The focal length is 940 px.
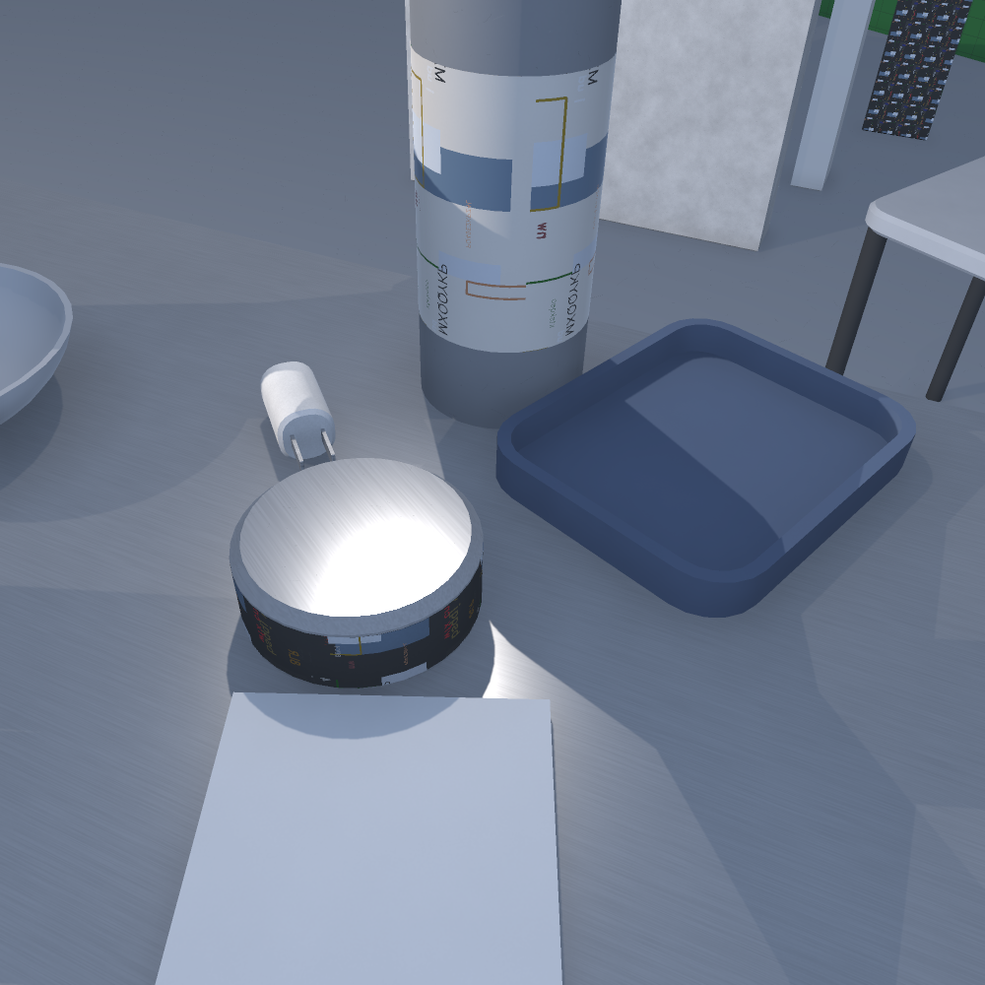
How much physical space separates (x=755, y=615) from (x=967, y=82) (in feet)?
11.256

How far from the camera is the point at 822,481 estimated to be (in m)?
0.390

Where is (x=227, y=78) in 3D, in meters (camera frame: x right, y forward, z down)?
(-0.835, 2.944, -1.302)

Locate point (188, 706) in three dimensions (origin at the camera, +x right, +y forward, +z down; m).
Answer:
(-0.098, 0.301, 0.069)

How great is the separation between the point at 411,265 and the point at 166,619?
1798 millimetres

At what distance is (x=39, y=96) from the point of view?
278.2cm

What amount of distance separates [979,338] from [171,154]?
78.99 inches

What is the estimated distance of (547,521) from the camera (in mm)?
371

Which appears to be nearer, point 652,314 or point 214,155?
point 652,314

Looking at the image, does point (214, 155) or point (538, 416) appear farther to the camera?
point (214, 155)

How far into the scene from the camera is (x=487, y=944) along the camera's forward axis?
0.241 metres

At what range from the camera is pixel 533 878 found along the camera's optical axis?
0.834 feet

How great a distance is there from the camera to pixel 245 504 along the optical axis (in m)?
0.374

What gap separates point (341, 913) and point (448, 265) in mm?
238

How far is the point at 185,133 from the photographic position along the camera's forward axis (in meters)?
2.587

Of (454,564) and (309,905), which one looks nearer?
(309,905)

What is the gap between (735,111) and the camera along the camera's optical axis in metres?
1.966
